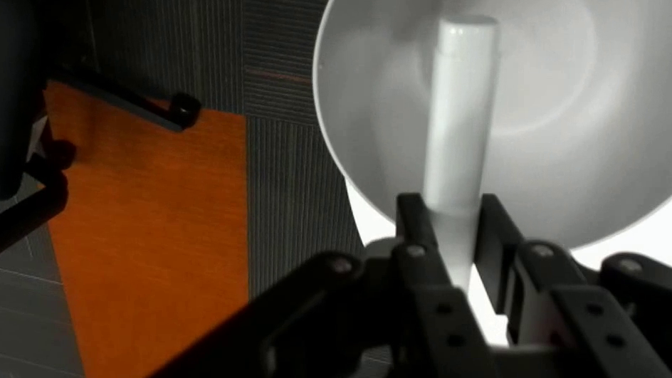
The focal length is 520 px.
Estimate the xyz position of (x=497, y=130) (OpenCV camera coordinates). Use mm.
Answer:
(87, -32, 279)

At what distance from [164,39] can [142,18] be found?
0.059m

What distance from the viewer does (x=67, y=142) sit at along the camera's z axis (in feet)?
4.205

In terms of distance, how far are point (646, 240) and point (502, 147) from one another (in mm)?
106

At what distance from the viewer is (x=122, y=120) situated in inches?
47.77

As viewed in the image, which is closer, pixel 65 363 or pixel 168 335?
pixel 168 335

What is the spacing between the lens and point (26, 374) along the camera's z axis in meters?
1.866

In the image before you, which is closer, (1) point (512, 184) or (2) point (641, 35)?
(2) point (641, 35)

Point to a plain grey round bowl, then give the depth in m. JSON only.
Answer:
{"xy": [639, 149], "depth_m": 0.240}

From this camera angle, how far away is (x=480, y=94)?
14.3 cm

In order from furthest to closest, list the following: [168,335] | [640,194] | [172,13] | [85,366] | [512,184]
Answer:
[85,366]
[168,335]
[172,13]
[512,184]
[640,194]

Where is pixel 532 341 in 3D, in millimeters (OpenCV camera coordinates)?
(44, 34, 116)

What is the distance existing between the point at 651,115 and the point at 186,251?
1.279m

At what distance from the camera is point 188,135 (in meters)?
1.193

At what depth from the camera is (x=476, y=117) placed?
14.5 centimetres

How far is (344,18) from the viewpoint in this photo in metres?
0.213

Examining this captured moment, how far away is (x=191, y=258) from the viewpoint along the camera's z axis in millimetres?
1390

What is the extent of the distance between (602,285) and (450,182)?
1.95 inches
